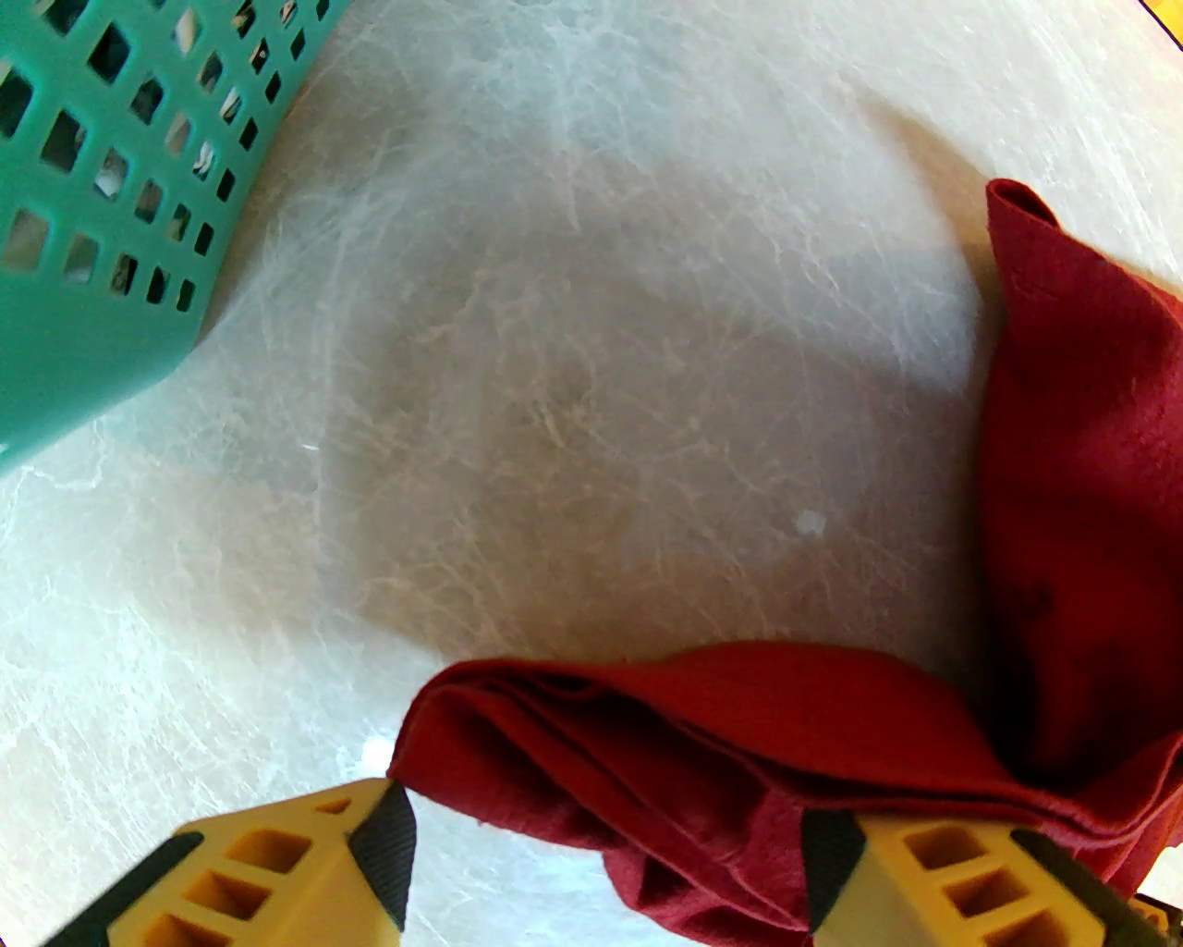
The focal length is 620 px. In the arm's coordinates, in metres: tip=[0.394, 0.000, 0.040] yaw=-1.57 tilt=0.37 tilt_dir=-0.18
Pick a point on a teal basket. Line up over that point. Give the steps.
Teal basket: pixel (92, 311)
Where the gripper would land: (555, 754)
Offset right in the picture ≈ -0.066 m
Offset up in the picture ≈ 0.074 m
Picture right, in the arm's axes = (cos(yaw), sin(yaw)) = (cos(-1.57), sin(-1.57)) = (0.001, -1.000)
Picture up, in the arm's axes = (-sin(yaw), cos(yaw)) = (1.000, 0.001)
Move = offset right × picture right + offset up × picture up = -0.066 × (0.001, -1.000) + 0.074 × (1.000, 0.001) = (0.074, 0.066) m
Target = tip + move = (0.394, 0.000) + (0.074, 0.066) = (0.468, 0.066) m
Length of the move = √(0.074² + 0.066²) = 0.099 m
Lined up already (within 0.02 m)? 0.099 ≥ 0.02, so no
